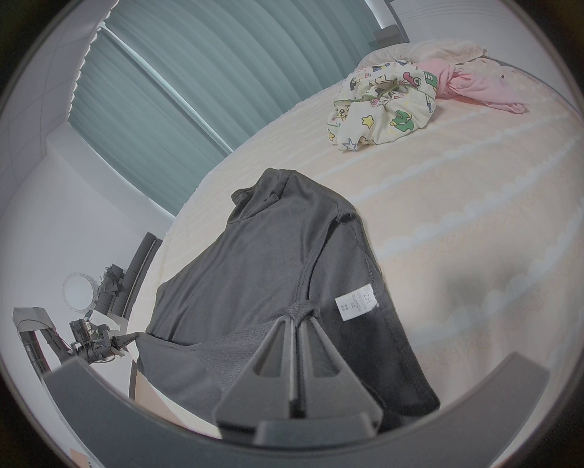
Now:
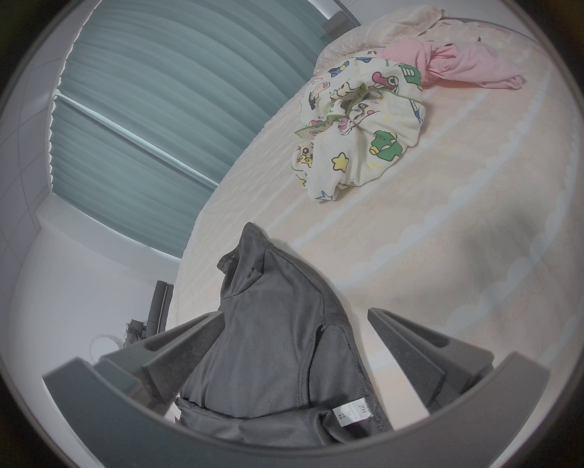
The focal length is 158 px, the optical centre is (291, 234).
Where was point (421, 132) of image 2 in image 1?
[430, 121]
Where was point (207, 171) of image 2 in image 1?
[226, 137]
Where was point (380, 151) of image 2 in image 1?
[397, 125]
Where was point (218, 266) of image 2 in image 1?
[232, 197]
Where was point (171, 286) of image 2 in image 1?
[159, 240]
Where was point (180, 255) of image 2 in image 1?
[176, 210]
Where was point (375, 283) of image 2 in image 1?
[382, 197]
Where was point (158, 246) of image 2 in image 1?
[156, 199]
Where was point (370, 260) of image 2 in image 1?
[379, 184]
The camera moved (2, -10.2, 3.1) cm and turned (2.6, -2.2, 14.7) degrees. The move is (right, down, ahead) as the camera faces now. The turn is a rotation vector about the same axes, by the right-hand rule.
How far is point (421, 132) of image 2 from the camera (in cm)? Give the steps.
Match in image 1: (430, 121)
Lens distortion: too large to triangulate
Estimated depth ≈ 13.8 cm
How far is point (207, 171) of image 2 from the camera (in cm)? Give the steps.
Match in image 1: (226, 137)
Lens distortion: too large to triangulate
Estimated depth ≈ 142.4 cm
